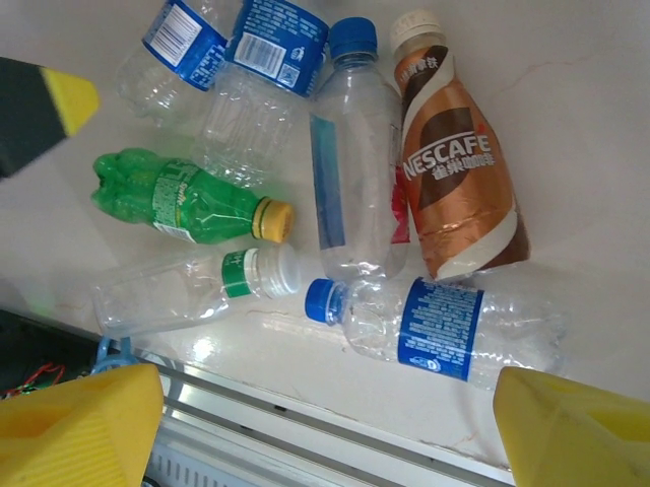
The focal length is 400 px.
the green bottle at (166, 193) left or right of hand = left
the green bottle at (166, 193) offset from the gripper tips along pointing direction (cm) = 20.0
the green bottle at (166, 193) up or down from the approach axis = down
